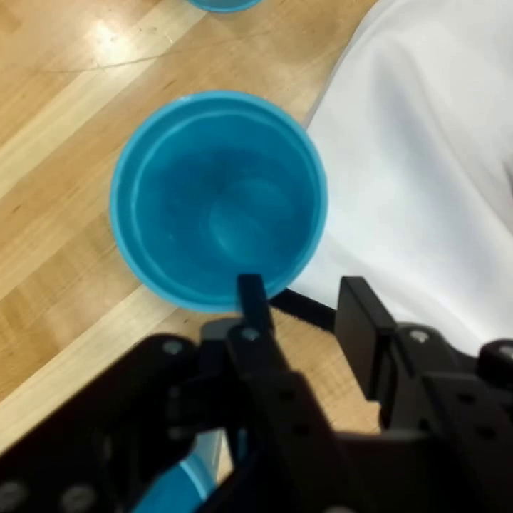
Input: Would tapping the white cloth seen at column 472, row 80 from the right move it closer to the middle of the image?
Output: yes
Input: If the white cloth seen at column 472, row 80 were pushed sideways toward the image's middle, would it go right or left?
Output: left
